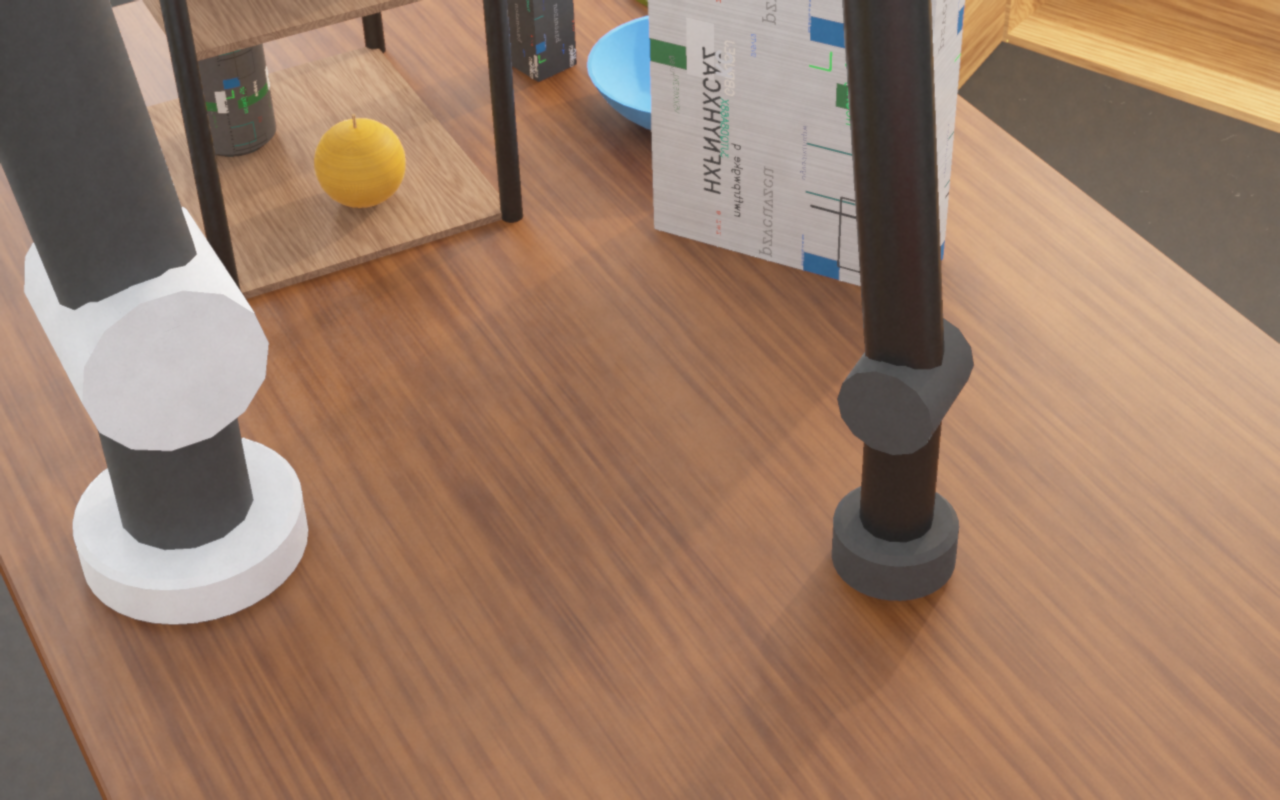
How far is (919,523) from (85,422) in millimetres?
531

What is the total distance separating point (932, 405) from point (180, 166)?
680mm

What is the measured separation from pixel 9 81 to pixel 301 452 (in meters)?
0.378

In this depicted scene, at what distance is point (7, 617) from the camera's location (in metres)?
2.304

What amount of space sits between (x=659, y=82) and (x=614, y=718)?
0.462 metres

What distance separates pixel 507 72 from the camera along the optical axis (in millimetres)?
1392

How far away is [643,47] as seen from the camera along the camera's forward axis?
160.0 centimetres

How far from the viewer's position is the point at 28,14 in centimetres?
94.4

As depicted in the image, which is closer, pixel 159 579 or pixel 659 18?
pixel 159 579

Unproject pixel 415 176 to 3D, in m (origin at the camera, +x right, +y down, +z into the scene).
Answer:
(-0.162, -0.161, 1.505)

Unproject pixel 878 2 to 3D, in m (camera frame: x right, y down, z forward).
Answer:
(0.109, -0.182, 0.958)

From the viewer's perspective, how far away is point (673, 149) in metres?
1.406

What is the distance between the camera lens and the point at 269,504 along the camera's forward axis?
1200 millimetres

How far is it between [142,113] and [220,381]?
0.496 feet

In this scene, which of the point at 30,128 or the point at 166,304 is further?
the point at 166,304

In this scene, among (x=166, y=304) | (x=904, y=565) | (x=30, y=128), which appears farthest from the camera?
(x=904, y=565)

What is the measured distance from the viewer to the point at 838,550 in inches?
46.34

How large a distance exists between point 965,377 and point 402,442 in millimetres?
368

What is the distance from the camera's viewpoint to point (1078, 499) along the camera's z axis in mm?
1236

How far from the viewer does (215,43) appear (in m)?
1.292

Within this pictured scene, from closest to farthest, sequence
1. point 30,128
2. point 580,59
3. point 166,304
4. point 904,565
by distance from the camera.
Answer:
1. point 30,128
2. point 166,304
3. point 904,565
4. point 580,59

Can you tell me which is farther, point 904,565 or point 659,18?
point 659,18

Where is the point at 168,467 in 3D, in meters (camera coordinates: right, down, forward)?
(-0.256, 0.037, 1.134)
